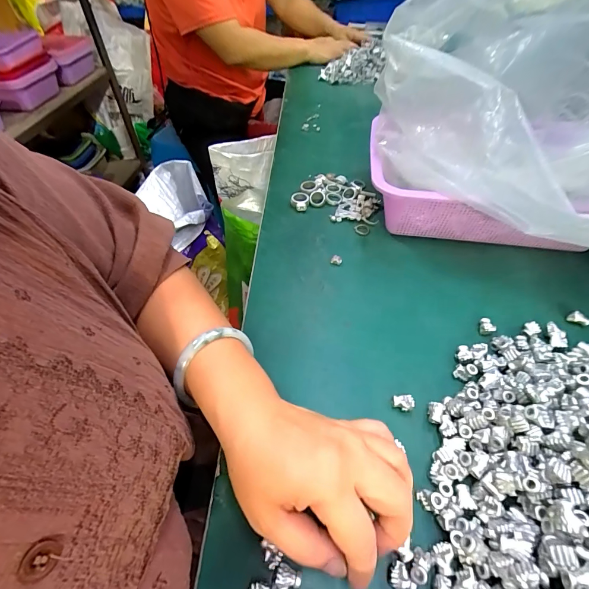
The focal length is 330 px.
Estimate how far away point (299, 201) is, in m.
0.468
